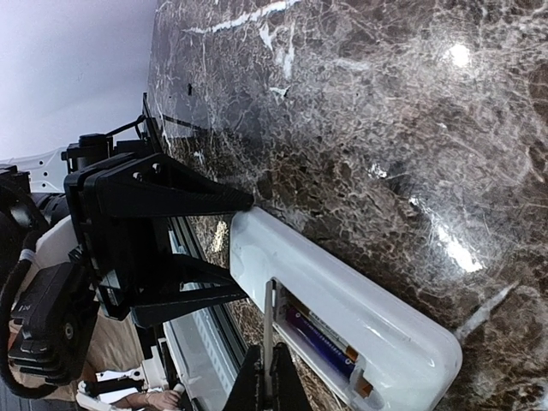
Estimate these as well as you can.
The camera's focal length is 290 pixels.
Which is further off, the surface at (215, 301) or the surface at (404, 380)?
A: the surface at (404, 380)
B: the surface at (215, 301)
Answer:
B: the surface at (215, 301)
Please identify which of the surface at (41, 203) and the surface at (118, 336) is nearest the camera.
A: the surface at (118, 336)
B: the surface at (41, 203)
Answer:
B: the surface at (41, 203)
Tell me how far into the scene the surface at (480, 42) sits, measured from the camera.
A: 3.8cm
B: 5.3cm
Answer:
B: 5.3cm
